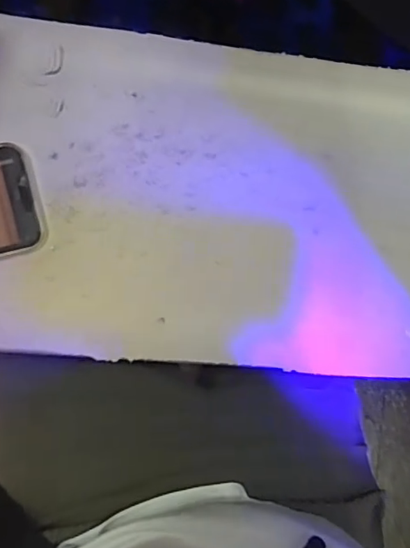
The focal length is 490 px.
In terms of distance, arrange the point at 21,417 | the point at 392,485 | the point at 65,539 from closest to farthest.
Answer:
the point at 65,539 < the point at 21,417 < the point at 392,485

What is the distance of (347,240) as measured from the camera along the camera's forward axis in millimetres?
398

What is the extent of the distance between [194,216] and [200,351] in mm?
108

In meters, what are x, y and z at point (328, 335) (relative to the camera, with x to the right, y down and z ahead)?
(0.104, 0.050, 0.408)

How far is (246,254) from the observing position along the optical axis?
40.1 centimetres

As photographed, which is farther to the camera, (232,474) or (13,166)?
(232,474)

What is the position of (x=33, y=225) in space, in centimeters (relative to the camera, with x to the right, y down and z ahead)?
(-12.3, -3.8, 38.2)

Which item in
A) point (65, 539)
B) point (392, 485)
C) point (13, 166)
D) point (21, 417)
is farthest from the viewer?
point (392, 485)

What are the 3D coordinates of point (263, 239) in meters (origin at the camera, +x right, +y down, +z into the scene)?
(0.049, -0.030, 0.398)

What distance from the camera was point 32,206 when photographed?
38.1cm

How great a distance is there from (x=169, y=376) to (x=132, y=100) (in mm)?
318

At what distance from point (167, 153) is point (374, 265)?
0.637 feet

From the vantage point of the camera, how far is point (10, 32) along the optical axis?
14.86 inches

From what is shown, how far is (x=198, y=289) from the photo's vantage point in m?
0.404

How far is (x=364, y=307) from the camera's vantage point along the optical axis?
0.408 meters

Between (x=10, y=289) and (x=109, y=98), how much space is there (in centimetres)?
16.2

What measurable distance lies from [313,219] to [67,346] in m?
0.214

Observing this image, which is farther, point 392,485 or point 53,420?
point 392,485

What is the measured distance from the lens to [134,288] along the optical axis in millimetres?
402

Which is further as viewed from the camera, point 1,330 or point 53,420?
point 53,420

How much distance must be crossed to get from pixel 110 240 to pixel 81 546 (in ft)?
0.882

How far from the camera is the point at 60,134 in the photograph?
0.389 metres

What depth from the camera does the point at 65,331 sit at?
400 mm
